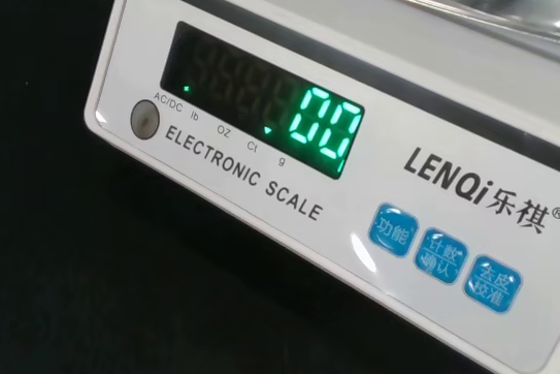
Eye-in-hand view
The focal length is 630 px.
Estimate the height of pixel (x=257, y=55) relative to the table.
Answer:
1.7 inches
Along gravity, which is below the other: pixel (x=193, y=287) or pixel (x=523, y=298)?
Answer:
pixel (x=193, y=287)
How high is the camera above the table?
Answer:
8.8 inches
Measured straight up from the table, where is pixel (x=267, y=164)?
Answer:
1.1 inches
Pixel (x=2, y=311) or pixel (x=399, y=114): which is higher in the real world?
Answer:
pixel (x=399, y=114)
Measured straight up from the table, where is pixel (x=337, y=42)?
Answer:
2.0 inches
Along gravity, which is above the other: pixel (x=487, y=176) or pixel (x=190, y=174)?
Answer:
pixel (x=487, y=176)
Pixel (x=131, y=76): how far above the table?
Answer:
1.2 inches
